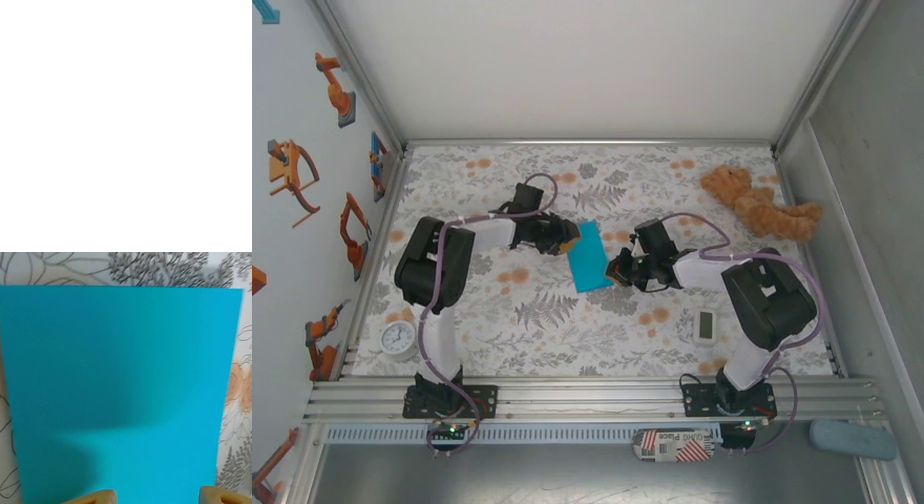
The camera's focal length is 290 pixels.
Prompt: If I'm looking through this camera, how far away is the paper at pixel <119, 380> (cm)?
Response: 8.3

Prompt: Say the depth of the point at <9, 373>. I need it in cm.
Response: 7.1

Prompt: What is the distance between the camera and the point at <222, 339> (cm)?
Response: 11.0

Prompt: Find the distance between the point at <9, 373> and the point at <131, 394>. I need it in cm.
Response: 3.4

Prompt: distance from camera to the point at <205, 341> (cm)?
Response: 10.5

Prompt: Depth to the point at <134, 452>, please. I need it in cm.
Response: 9.6

